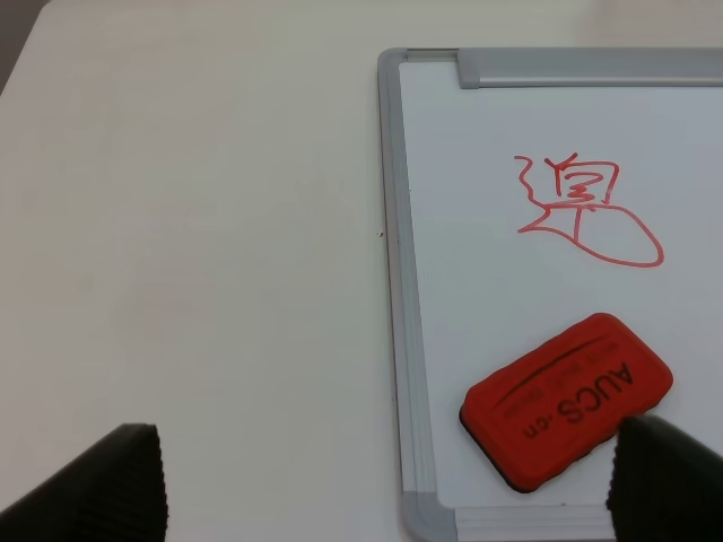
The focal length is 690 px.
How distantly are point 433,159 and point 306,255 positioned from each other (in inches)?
4.98

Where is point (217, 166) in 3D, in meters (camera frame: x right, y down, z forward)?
(-0.103, -0.072, 0.495)

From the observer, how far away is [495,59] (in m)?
0.57

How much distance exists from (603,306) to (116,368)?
0.29 metres

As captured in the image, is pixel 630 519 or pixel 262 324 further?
pixel 262 324

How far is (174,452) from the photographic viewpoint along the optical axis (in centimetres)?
36.0

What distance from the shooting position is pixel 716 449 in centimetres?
36.6

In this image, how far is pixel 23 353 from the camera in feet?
1.30

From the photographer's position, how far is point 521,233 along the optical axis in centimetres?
46.0

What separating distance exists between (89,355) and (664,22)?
0.55 metres

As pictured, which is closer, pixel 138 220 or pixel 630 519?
pixel 630 519

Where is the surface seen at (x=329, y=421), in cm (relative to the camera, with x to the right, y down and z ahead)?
(-1.7, 8.4, 37.2)

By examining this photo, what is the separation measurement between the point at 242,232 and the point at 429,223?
4.95 inches

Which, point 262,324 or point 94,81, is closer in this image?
point 262,324

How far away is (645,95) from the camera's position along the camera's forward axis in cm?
55.0

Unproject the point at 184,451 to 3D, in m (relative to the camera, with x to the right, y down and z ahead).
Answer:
(-0.091, 0.096, 0.360)

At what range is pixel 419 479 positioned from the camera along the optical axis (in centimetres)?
35.1

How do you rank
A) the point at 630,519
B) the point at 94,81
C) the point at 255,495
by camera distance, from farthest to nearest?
the point at 94,81, the point at 255,495, the point at 630,519

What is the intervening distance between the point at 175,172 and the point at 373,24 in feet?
0.78

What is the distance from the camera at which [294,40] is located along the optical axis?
1.946 feet

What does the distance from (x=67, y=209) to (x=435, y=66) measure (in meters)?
0.31

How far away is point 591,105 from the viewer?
54.2 cm

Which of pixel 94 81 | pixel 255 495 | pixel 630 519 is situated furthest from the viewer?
pixel 94 81
